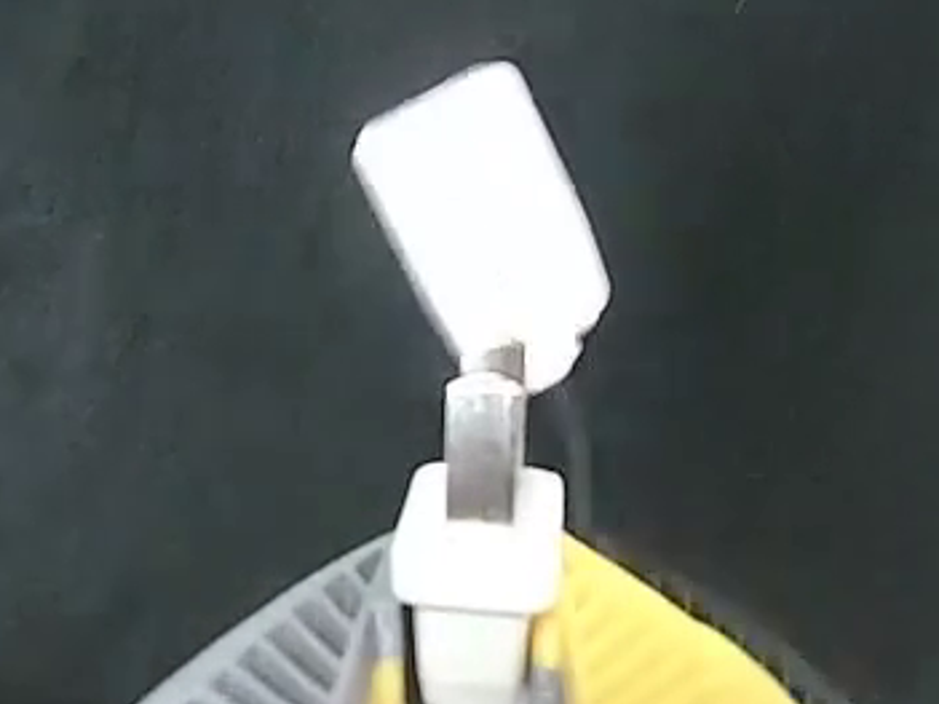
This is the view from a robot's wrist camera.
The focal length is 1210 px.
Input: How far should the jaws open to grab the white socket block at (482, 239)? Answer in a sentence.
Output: It's about 0.036 m across.
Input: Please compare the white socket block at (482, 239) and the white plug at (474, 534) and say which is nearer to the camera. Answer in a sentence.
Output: That's the white plug.
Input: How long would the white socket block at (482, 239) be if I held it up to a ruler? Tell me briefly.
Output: About 0.061 m.
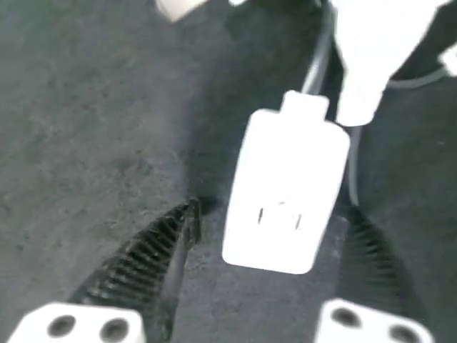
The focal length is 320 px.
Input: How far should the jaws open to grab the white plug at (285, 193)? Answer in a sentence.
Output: It's about 0.030 m across.
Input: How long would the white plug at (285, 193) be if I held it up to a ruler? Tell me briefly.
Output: About 0.056 m.
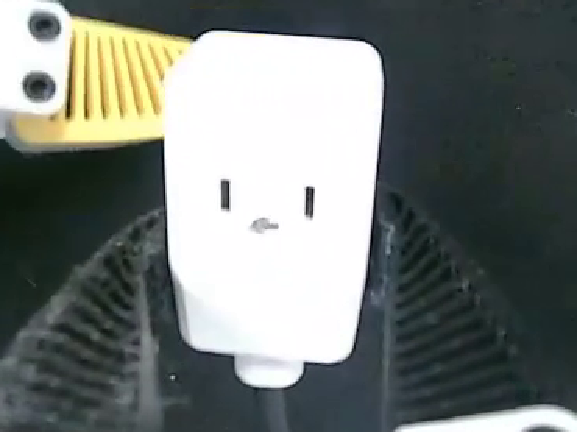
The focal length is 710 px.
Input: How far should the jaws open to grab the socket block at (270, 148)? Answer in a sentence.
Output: It's about 0.033 m across.
